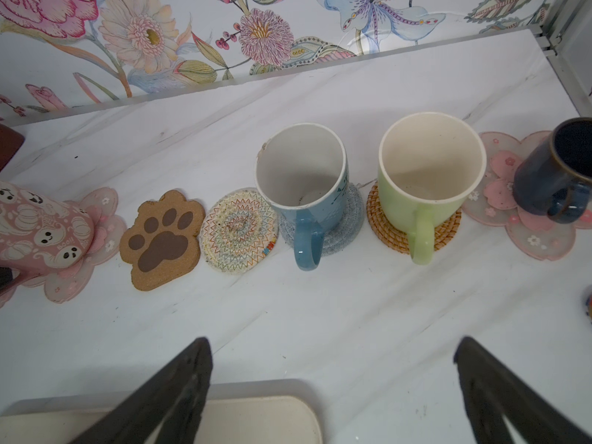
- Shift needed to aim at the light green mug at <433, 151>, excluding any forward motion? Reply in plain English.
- Correction is 10.2 cm to the right and 2.6 cm up.
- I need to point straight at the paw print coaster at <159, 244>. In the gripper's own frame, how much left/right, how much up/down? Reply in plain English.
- The sideways and vertical offset from the gripper's axis to the paw print coaster at <159, 244> is 22.1 cm to the left and 9.7 cm down.
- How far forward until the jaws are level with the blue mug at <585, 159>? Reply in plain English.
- 16.9 cm or so.
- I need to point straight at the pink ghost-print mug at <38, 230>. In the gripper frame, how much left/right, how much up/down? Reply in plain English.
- The sideways and vertical offset from the gripper's axis to the pink ghost-print mug at <38, 230> is 33.2 cm to the left and 6.0 cm down.
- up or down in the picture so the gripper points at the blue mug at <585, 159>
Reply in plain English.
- Up from the camera's view.
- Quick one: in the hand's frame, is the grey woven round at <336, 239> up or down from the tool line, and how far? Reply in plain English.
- The up/down move of the end effector in its own frame that lines it up with the grey woven round at <336, 239> is 7.3 cm down.
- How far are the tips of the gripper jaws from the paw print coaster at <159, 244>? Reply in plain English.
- 32.2 cm in a straight line.
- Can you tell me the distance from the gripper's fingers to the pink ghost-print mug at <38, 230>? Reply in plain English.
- Distance is 38.5 cm.
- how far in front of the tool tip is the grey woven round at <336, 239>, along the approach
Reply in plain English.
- Approximately 18.5 cm.
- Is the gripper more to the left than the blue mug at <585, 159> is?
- yep
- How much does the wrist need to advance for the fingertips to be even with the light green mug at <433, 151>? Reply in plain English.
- I'd say 17.8 cm.
